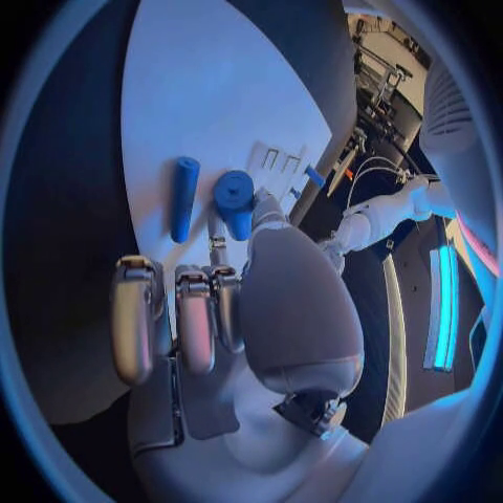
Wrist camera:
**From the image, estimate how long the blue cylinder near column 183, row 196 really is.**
5.1 centimetres

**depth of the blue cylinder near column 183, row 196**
8.1 centimetres

